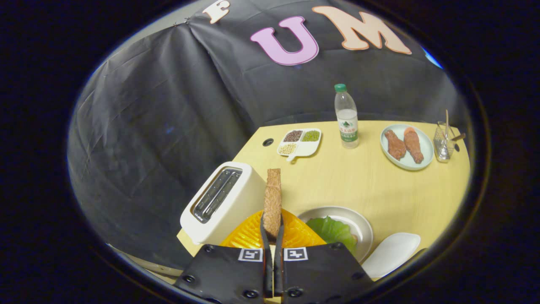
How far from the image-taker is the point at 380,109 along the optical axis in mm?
440

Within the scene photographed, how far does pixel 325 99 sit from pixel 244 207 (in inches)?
23.80

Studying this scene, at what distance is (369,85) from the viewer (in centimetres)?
38.0

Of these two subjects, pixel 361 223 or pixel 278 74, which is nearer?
pixel 361 223

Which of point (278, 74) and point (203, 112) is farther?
point (203, 112)

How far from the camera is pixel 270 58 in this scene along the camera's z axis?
47.9 centimetres

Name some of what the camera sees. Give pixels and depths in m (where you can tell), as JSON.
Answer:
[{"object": "wire utensil holder", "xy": [443, 143]}, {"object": "white oblong tray", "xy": [391, 253]}, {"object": "white toaster", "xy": [224, 202], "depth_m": 0.213}, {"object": "round plate", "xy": [358, 223], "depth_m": 0.221}, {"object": "orange ridged tray", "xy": [249, 232], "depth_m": 0.089}, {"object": "leafy greens", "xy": [331, 229], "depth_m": 0.224}]

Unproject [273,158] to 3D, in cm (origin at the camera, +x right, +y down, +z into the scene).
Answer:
(-0.2, 0.7, 51.7)

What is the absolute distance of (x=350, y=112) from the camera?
1.014 ft

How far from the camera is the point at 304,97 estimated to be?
604 mm

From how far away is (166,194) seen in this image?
1.825 feet

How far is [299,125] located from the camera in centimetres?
62.9

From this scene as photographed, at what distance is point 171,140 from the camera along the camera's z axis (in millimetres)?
588

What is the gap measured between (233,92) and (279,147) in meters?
0.526

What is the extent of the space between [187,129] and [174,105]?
0.621 ft

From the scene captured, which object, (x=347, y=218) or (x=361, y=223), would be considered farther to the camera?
(x=347, y=218)

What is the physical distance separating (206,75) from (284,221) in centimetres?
90.0

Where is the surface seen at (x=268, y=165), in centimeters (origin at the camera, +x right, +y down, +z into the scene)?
(-2.2, 3.3, 50.0)
